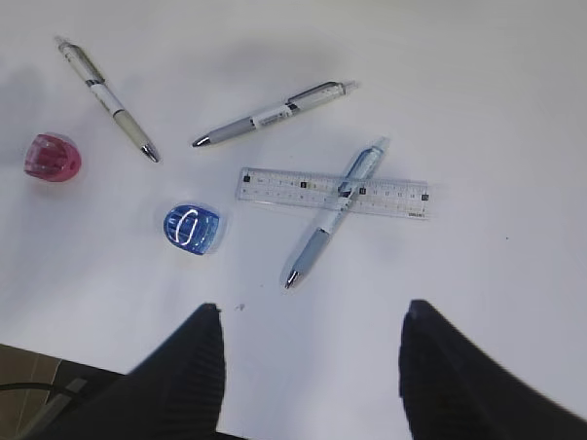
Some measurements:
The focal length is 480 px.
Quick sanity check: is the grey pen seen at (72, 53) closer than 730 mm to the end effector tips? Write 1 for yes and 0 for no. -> 1
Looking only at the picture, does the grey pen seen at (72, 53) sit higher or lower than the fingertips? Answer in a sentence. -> In the picture, the grey pen seen at (72, 53) appears higher than the fingertips.
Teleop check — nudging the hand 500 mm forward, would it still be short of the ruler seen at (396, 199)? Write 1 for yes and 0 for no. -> 0
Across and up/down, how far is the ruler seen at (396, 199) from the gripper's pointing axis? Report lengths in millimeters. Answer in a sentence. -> Move the gripper 76 mm to the right and 76 mm down.
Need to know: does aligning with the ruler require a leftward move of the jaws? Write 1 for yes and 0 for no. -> 0
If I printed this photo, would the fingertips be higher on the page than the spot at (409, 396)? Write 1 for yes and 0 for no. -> 1.
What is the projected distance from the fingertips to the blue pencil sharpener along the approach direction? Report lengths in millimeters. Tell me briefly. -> 248 mm in the pointing direction.
